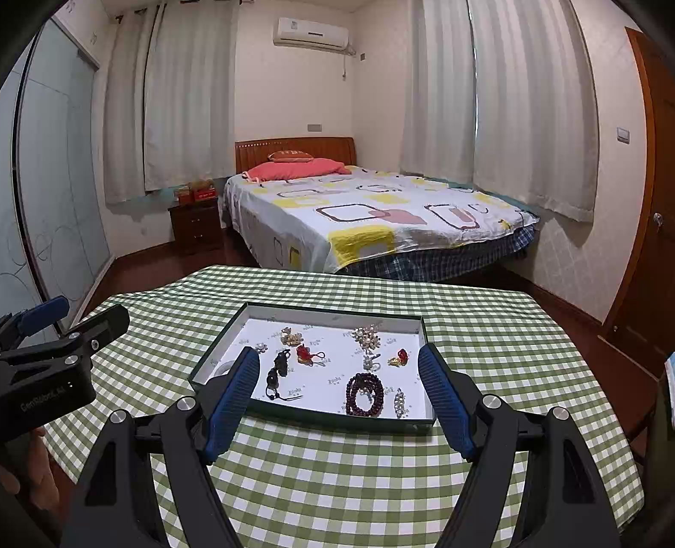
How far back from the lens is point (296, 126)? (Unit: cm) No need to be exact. It's about 254cm away.
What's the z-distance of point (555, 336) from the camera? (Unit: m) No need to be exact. About 0.40m.
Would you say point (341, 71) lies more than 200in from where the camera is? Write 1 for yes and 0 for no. 0
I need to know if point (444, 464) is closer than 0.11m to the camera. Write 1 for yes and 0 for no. 0
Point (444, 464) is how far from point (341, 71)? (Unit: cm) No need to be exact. Just about 347cm.
